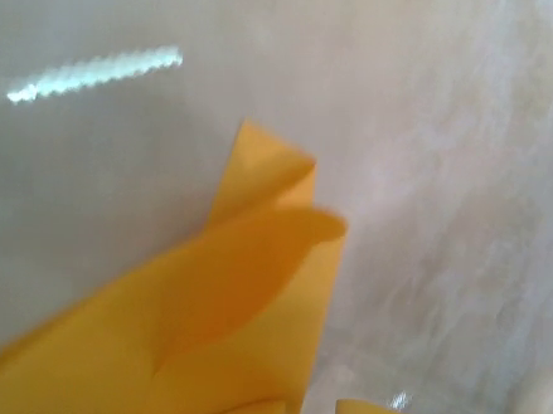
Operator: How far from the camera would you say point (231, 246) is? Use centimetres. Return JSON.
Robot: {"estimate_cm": 7.4}
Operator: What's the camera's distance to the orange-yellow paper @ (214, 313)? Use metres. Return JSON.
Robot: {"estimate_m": 0.073}
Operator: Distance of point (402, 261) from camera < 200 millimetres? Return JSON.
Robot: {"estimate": true}
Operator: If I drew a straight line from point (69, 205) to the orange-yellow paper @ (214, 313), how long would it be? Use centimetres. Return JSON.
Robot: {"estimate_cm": 2.6}
